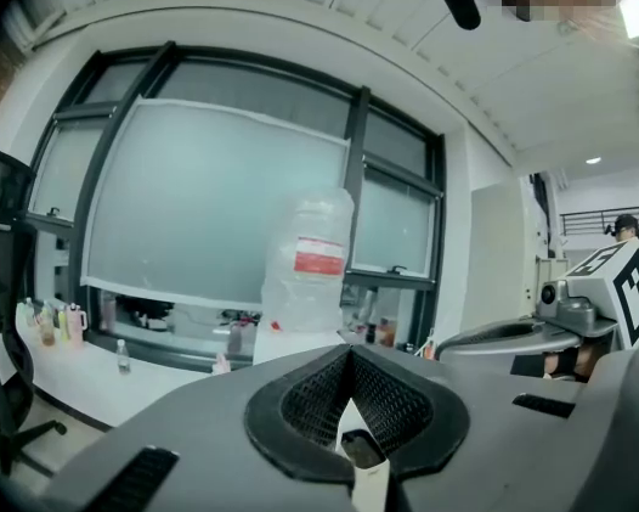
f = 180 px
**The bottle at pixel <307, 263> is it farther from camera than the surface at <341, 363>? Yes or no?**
yes

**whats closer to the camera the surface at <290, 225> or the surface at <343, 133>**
the surface at <290, 225>

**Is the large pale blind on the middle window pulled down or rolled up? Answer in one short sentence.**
The blind is pulled down over most of the window.

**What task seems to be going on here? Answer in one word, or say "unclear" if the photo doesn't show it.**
Unclear

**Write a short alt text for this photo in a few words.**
Wide-angle view of a room with dark-framed windows

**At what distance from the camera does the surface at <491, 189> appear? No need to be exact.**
907 millimeters

